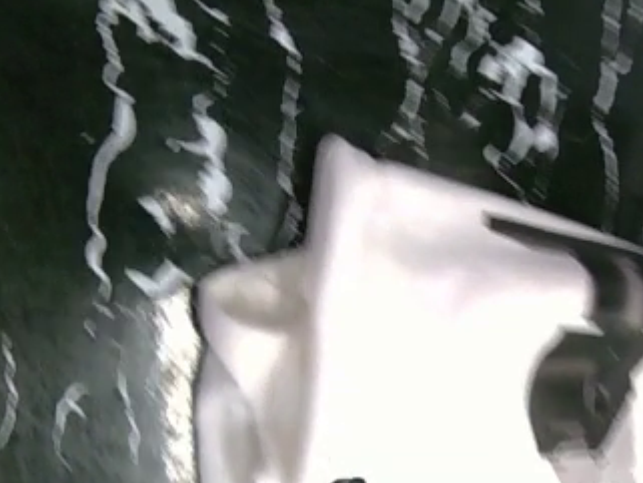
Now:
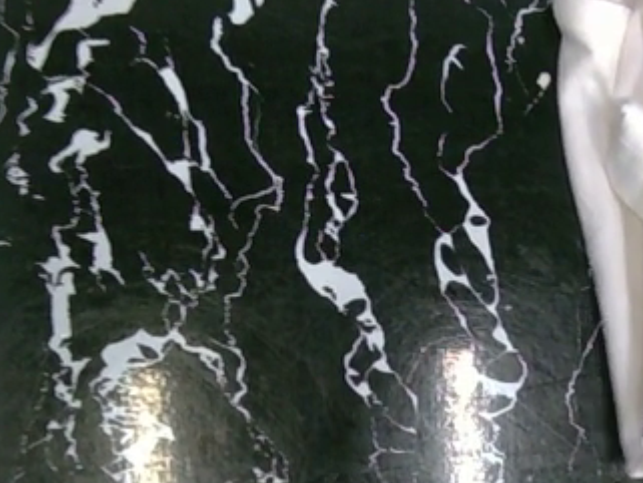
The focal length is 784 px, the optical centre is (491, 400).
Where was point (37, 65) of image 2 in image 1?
out of view
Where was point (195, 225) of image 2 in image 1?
out of view
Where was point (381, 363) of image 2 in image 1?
out of view
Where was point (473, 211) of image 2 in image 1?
out of view
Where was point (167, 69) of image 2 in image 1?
out of view
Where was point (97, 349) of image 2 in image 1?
out of view
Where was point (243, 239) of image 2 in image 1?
out of view
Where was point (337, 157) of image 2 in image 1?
out of view
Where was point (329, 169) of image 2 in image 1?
out of view
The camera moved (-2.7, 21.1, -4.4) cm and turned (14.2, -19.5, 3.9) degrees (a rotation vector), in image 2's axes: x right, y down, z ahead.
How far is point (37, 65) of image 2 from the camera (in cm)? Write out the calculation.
Same point in image 1: out of view, so can't triangulate
Estimated depth: about 28.1 cm
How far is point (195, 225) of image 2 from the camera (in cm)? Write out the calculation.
Same point in image 1: out of view, so can't triangulate
Estimated depth: about 29.6 cm
